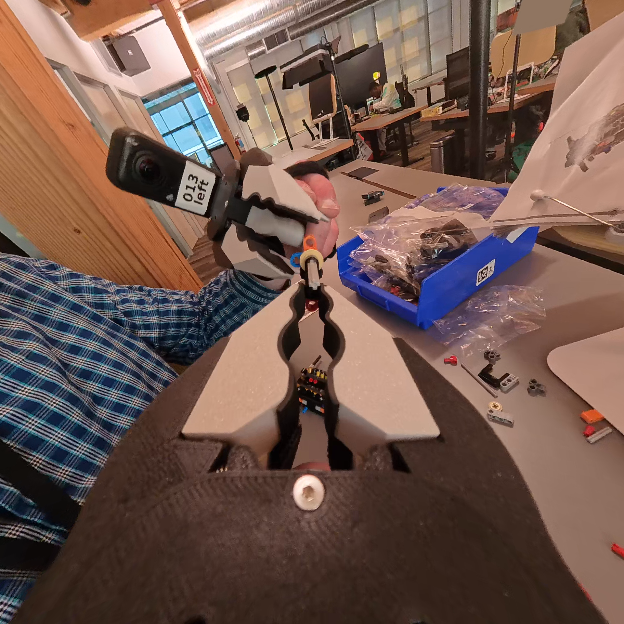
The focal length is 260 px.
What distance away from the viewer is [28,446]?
0.660 feet

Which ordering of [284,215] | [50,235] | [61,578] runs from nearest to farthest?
[61,578] → [284,215] → [50,235]

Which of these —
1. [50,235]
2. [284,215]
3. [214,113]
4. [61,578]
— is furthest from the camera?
[214,113]

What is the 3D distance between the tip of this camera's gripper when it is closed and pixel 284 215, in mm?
106

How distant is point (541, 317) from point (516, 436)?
0.176 m

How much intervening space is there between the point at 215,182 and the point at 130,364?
0.773 feet

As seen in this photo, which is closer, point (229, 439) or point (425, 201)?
point (229, 439)

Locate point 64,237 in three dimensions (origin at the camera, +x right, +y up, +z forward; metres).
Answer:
(-0.482, 0.145, 0.510)

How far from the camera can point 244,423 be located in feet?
0.214

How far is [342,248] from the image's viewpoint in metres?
0.506

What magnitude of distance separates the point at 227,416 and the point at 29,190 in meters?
0.663

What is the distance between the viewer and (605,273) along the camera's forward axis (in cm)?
37.6

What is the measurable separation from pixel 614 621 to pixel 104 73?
6049 millimetres

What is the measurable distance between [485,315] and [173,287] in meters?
0.634

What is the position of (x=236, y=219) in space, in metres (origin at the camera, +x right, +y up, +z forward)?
(-0.066, 0.080, 0.227)

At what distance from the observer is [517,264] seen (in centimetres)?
45.1

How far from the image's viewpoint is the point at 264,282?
13.61 inches

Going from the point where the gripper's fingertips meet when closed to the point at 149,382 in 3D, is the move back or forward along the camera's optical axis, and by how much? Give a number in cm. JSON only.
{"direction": "forward", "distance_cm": 16.9}

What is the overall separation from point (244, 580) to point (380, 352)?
6.4 centimetres

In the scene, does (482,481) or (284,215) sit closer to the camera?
(482,481)

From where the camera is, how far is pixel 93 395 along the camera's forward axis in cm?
26.4

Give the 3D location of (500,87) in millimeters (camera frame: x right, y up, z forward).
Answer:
(1385, 1648, 1926)

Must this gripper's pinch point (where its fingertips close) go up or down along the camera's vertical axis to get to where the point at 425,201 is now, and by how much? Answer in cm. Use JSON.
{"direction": "up", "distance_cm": 20.0}

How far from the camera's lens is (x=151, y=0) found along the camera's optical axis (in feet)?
11.081

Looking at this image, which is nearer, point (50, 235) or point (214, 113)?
point (50, 235)

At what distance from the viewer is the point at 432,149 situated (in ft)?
9.455

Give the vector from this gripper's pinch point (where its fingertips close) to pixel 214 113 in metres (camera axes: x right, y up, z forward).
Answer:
(-1.540, 3.102, 3.960)
